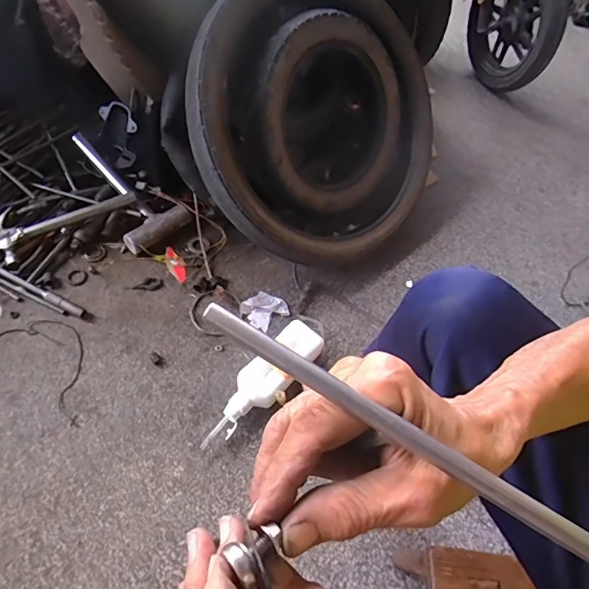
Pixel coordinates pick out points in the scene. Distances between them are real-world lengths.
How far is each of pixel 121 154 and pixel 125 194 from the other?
0.167m

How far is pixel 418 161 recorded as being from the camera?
1074mm

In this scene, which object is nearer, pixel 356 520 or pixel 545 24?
pixel 356 520

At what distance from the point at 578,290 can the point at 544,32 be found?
831 millimetres

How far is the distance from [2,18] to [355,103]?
2.620ft

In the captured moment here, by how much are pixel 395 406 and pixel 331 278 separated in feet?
2.535

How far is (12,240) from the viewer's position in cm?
84.3

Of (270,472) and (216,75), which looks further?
(216,75)

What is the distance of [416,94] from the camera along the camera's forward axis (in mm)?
1009

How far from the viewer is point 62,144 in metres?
1.039

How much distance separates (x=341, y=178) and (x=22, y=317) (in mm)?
801

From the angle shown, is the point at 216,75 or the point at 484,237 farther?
the point at 484,237

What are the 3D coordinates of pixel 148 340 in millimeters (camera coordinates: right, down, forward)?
(-275, 86, 808)

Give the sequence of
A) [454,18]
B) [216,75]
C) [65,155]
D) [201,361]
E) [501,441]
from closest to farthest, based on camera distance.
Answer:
[501,441] → [216,75] → [201,361] → [65,155] → [454,18]

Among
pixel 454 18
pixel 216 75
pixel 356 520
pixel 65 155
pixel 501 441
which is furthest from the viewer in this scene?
pixel 454 18

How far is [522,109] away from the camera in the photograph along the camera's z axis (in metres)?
1.560

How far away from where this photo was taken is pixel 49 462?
668mm

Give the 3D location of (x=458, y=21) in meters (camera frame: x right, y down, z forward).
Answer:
(0.591, -0.995, 1.673)

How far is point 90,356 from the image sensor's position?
2.556ft

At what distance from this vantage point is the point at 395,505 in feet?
0.580

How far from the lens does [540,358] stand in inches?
11.51

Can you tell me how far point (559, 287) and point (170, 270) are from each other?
0.868 m

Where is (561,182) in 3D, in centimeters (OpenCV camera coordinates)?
(75.0, -31.5, 131.7)
